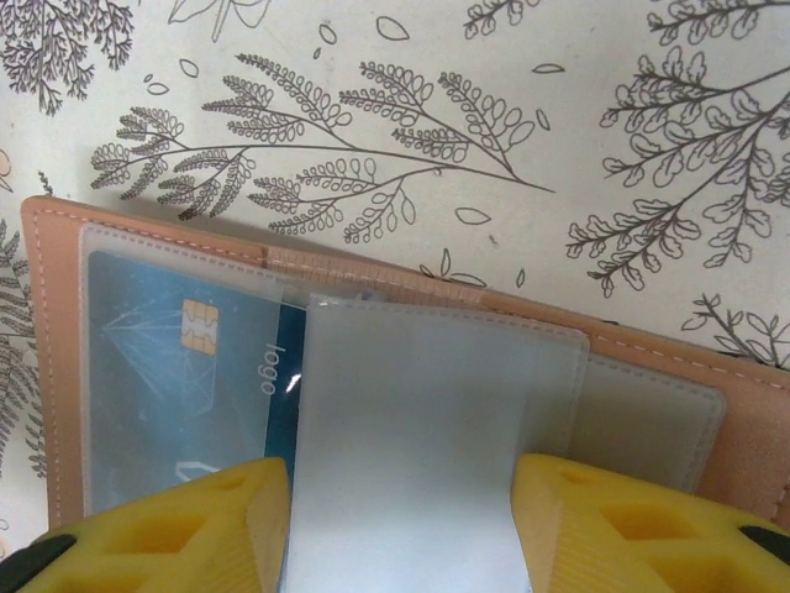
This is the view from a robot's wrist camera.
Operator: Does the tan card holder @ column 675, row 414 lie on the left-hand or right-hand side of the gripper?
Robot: Right, that's it.
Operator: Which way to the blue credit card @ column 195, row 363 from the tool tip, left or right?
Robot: I'd say left.
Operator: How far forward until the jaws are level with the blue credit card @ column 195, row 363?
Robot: It's 1.8 centimeters.
